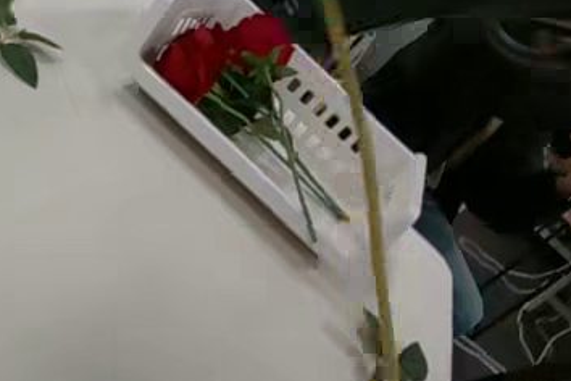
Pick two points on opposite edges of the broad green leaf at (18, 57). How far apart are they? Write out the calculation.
True size ≈ 4.7 cm
Edge pixels: (4, 43), (38, 78)
Size in pixels = √((38 − 4)² + (78 − 43)²) = 49 px
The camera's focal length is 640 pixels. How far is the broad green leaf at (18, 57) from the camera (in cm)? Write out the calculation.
Depth = focal length × true size / size in pixels = 640 × 4.7 / 49 = 61.4 cm
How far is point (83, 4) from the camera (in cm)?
81.1
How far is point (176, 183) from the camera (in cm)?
64.8
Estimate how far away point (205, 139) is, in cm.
69.7
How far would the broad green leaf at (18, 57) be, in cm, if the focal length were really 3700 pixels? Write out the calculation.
Depth = focal length × true size / size in pixels = 3700 × 4.7 / 49 = 354.9 cm
